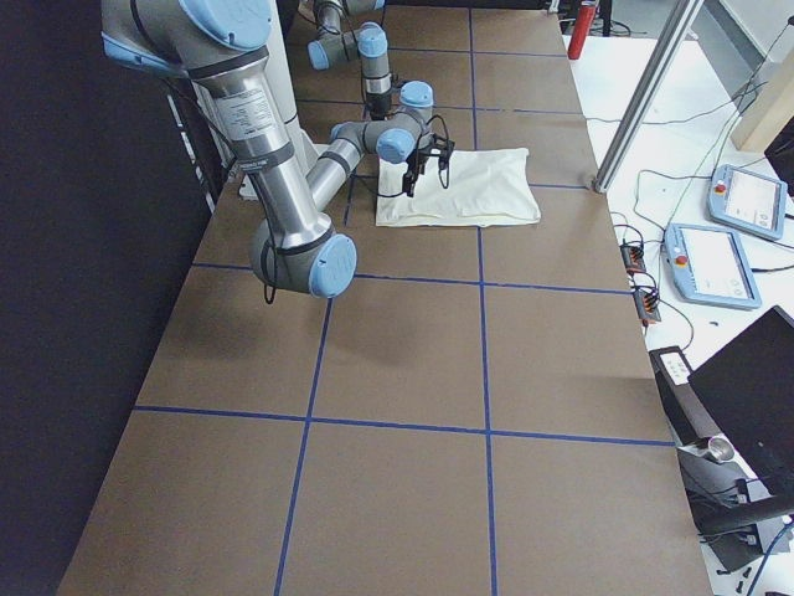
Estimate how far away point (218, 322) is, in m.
1.160
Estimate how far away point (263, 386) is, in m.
1.063
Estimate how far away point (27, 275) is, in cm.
76.3
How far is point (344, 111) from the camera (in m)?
1.681
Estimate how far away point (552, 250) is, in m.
1.302
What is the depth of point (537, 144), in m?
1.577
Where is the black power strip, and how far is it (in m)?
(646, 299), 1.283 m
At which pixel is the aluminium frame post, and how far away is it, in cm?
(681, 19), 101.6 cm
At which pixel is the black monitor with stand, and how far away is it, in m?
(747, 386), 0.873 m
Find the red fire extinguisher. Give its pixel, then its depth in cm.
(584, 19), 195.7 cm
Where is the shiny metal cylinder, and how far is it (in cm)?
(718, 448), 106.0 cm
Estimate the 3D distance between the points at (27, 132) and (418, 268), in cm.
86.1
